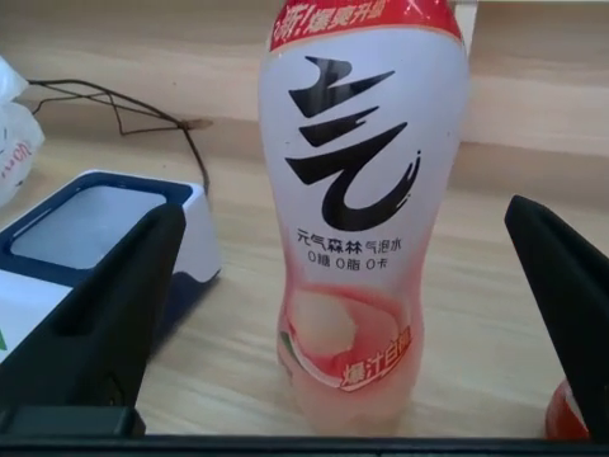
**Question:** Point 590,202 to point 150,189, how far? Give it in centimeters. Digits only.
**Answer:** 36.3

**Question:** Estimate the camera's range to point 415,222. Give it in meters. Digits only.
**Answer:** 0.128

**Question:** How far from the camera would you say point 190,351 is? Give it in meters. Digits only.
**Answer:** 0.238

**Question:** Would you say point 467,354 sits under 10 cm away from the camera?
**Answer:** Nope

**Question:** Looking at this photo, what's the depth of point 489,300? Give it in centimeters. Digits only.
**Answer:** 26.2

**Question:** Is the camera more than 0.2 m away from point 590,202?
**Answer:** Yep

